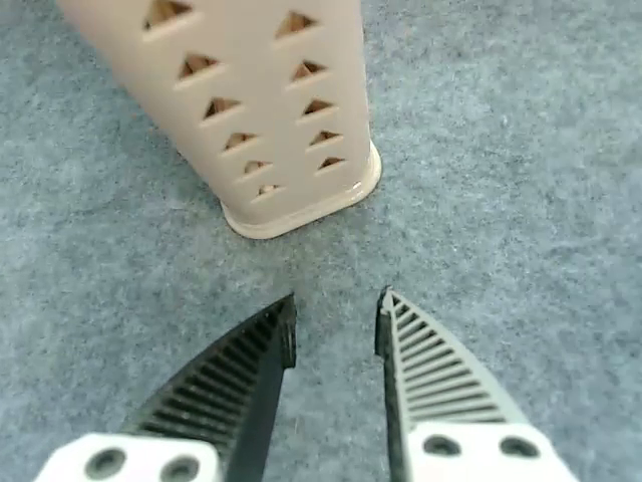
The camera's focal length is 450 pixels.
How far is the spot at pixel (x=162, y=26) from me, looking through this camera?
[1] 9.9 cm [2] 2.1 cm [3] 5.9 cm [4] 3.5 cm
1
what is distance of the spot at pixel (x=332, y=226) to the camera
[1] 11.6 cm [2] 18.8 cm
2
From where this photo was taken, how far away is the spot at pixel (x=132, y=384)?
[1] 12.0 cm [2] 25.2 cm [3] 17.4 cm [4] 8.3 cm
3
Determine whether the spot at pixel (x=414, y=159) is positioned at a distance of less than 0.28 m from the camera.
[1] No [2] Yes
2
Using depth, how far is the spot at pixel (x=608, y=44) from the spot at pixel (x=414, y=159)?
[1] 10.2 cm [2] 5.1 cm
1
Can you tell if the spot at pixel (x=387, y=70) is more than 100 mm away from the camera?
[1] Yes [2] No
1
